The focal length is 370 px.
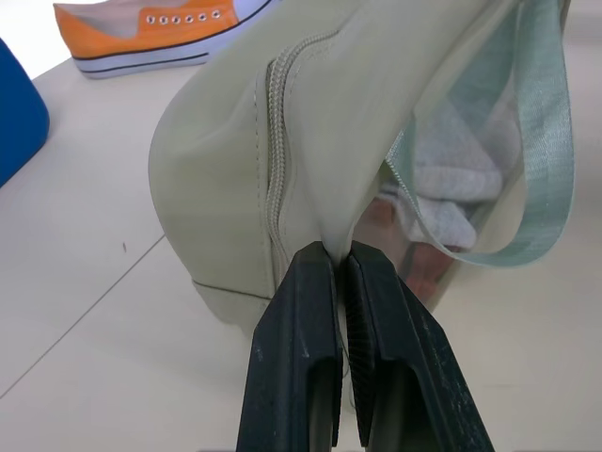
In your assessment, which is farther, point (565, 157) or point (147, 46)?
point (147, 46)

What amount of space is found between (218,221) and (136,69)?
0.41 meters

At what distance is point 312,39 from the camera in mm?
108

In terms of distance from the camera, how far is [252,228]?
127 millimetres

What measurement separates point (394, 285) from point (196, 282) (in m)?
0.11

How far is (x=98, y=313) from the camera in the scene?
247 mm

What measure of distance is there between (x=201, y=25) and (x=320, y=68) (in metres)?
0.40

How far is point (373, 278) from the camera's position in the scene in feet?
0.24

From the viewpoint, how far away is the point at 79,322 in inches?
9.63

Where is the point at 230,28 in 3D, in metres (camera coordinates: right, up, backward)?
(-0.082, 0.232, -0.426)

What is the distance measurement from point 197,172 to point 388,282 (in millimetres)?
76

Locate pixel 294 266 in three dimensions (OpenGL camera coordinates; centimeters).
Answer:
(-0.1, -0.8, -7.6)

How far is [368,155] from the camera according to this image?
8.9 cm

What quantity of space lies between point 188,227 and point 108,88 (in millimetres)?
400

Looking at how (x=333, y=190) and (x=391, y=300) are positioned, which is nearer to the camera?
(x=391, y=300)

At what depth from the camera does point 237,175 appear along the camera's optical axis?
0.385 feet

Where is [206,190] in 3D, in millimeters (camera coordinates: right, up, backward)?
(-32, 13, -124)

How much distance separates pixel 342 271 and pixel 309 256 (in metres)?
0.01

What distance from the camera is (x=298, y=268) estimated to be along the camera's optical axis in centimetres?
7.5

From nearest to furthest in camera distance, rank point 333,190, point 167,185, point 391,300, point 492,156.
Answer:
1. point 391,300
2. point 333,190
3. point 167,185
4. point 492,156

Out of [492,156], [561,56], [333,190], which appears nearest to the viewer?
[333,190]

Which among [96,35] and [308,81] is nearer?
[308,81]

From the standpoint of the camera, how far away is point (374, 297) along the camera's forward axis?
2.75 inches
